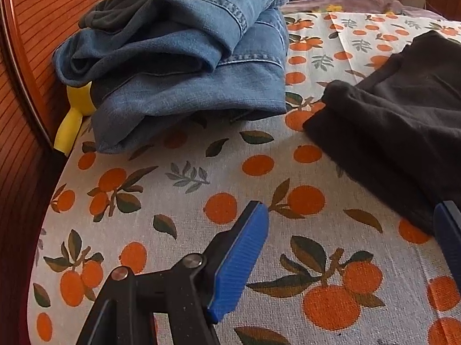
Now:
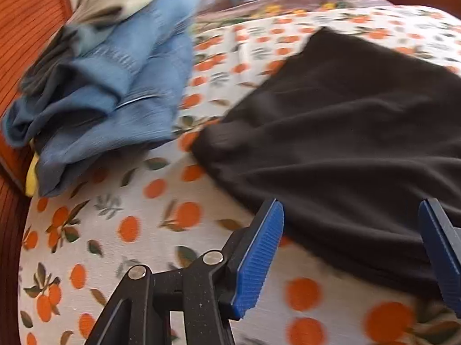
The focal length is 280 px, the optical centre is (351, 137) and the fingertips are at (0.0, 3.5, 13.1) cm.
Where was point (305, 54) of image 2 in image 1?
[414, 54]
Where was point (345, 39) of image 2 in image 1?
[457, 46]
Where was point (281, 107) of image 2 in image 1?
[402, 101]
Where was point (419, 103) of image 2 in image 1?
out of view
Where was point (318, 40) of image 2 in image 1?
[429, 43]
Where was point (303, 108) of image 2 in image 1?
[425, 107]
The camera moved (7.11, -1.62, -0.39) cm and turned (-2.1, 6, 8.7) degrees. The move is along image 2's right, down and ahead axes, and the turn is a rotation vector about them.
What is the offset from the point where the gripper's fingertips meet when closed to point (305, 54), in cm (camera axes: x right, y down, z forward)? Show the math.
In image 1: (414, 54)
Lens distortion: small
With the camera's turn undone = (414, 54) rotated by (2.1, -6, -8.7) degrees = (371, 38)
Shift in x = 371 - 305 = 66 px
Pixels from centre = 371 - 351 = 20 px
Depth = (focal length · move right - pixels from centre · move ahead) / shift = (280 · 7.11 - 20 · (-0.39)) / 66 = (1990.8 - (-7.8)) / 66 = 1998.6 / 66 = 30.3 cm
Right of the camera ≈ -5.1 cm
Down from the camera ≈ -9.4 cm
Offset = (right, down, depth) - fingertips = (-5.1, -9.4, 30.3) - (0.0, 3.5, 13.1) = (-5.1, -12.9, 17.2) cm
If I closed now, would that point be between the fingertips? no
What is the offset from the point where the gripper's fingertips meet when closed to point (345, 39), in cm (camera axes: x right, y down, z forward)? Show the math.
In image 1: (457, 46)
Lens distortion: too large to triangulate
Depth by eye ≈ 27.7 cm
Right of the camera ≈ -0.6 cm
Down from the camera ≈ -10.2 cm
Offset = (right, down, depth) - fingertips = (-0.6, -10.2, 27.7) - (0.0, 3.5, 13.1) = (-0.6, -13.7, 14.6) cm
If I closed now, would that point be between the fingertips? no
